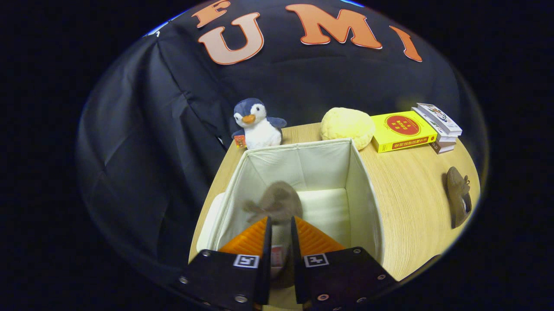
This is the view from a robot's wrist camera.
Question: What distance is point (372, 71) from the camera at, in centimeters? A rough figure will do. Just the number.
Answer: 37

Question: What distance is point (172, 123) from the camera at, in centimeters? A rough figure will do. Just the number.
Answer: 56

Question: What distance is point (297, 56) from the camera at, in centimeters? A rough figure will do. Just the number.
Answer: 40

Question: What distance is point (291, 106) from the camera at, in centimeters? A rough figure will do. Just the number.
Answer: 60

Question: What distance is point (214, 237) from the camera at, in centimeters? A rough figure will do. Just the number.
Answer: 14

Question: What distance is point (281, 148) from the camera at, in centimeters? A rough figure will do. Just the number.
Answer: 24

